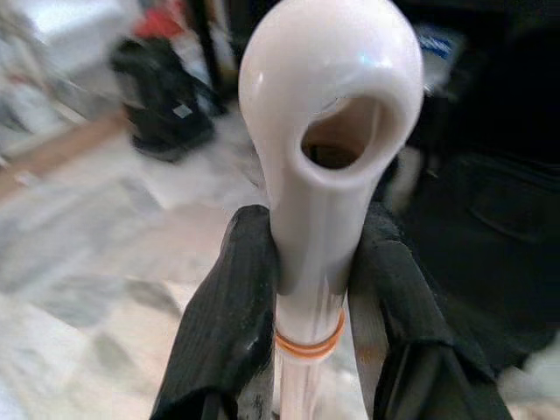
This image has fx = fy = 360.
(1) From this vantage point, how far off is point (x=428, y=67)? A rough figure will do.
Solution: about 782 mm
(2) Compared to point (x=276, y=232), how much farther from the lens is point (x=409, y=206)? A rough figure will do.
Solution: about 754 mm
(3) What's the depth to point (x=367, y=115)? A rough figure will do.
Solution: about 61 mm
